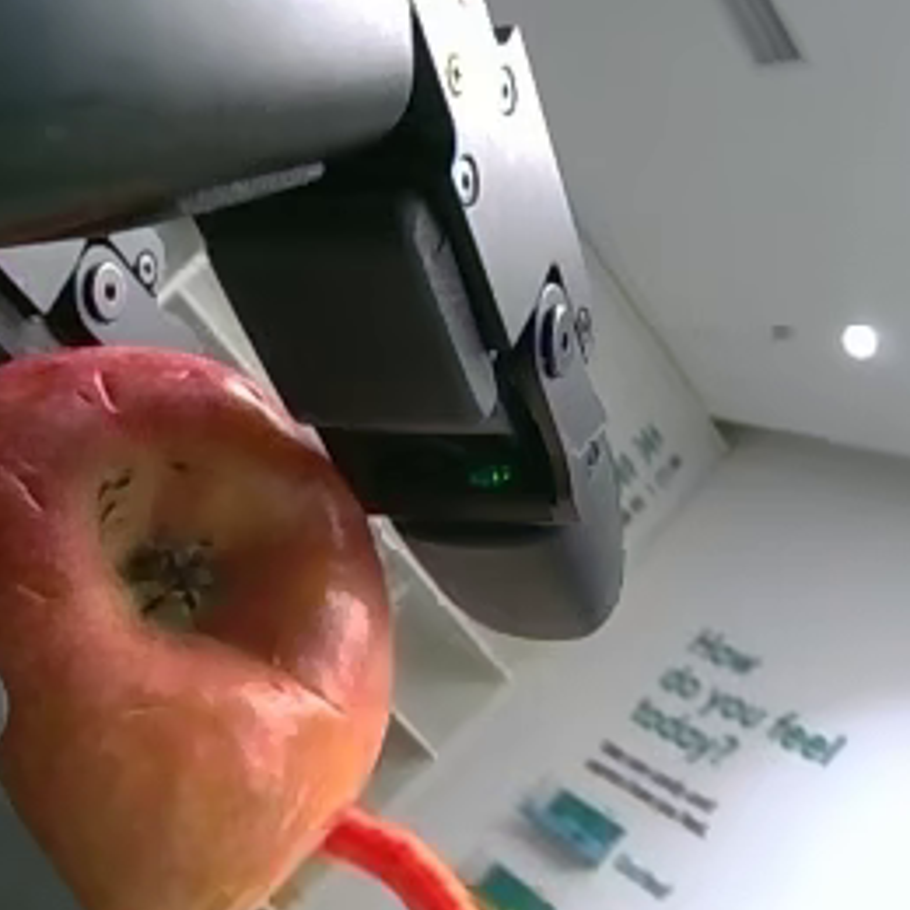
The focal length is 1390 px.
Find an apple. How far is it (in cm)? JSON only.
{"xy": [159, 565], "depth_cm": 13.6}
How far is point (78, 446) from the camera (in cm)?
12.7
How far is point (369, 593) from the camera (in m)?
0.146
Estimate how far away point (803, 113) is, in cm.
315.0
